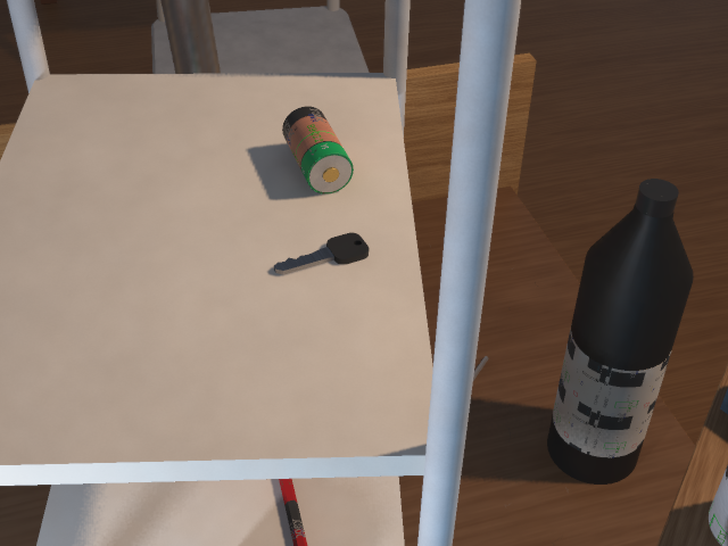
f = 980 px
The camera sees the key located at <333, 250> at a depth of 48.9 cm.
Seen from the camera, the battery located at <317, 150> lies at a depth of 51.8 cm.
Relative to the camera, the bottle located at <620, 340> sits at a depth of 80.6 cm.
